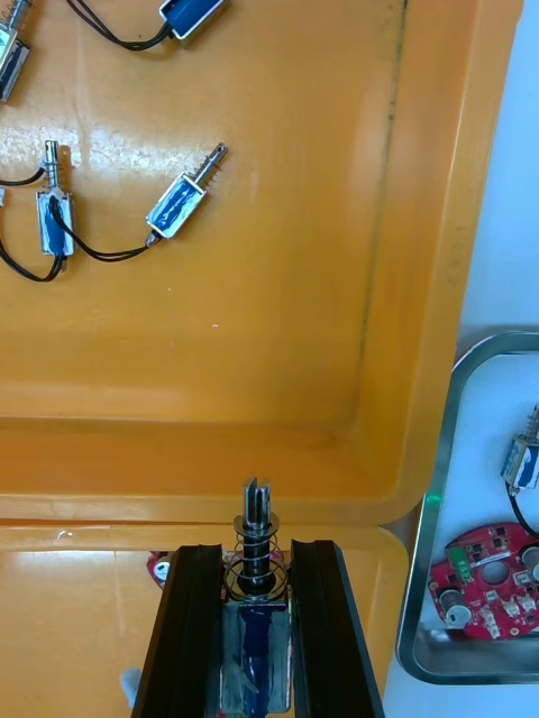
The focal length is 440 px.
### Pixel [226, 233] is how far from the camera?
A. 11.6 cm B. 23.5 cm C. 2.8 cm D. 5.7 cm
B

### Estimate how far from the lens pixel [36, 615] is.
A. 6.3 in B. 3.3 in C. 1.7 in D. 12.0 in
D

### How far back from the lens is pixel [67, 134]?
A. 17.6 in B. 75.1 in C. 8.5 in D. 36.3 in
C

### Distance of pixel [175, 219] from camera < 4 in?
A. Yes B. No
B

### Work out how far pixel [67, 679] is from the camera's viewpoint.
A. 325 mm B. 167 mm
A

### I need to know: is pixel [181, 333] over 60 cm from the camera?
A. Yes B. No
B

